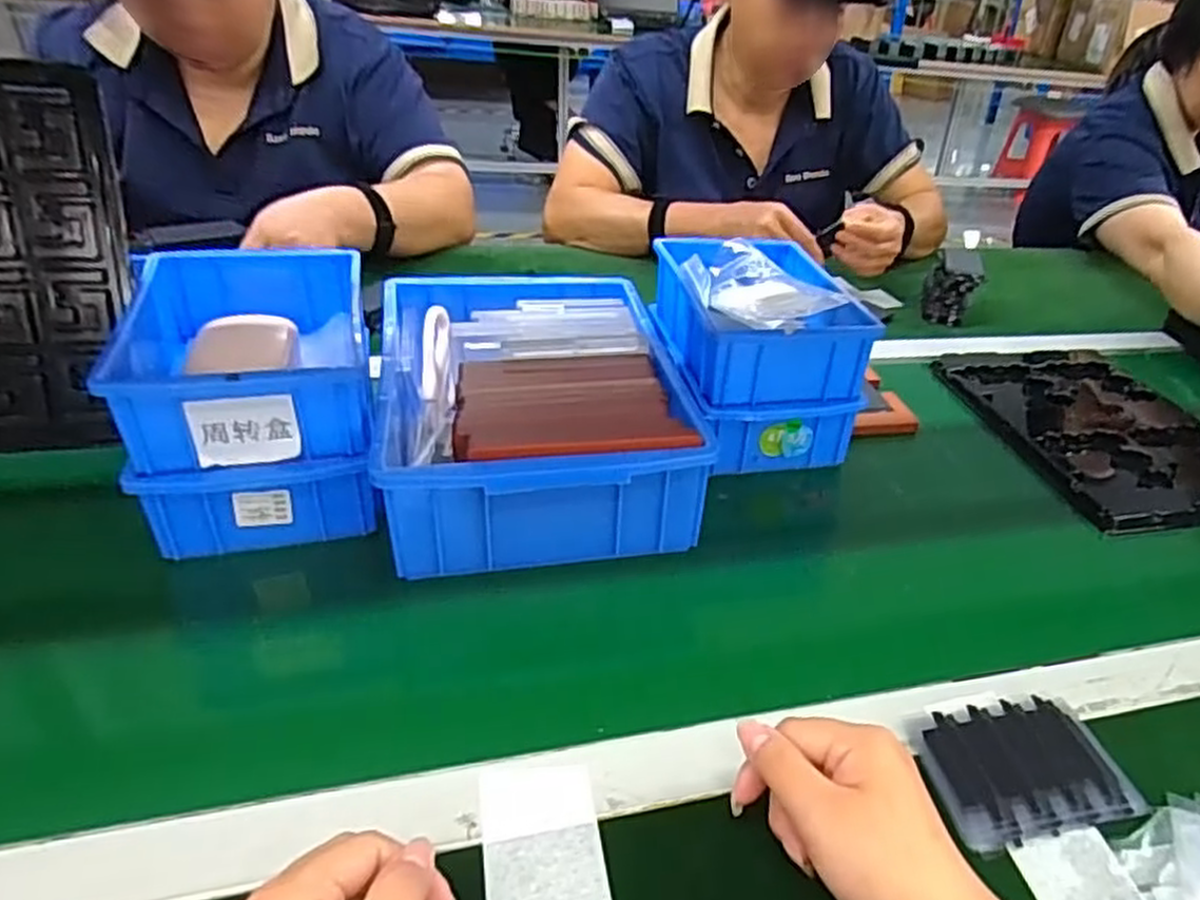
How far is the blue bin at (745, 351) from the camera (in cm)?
65.6
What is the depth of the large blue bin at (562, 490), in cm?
60.1
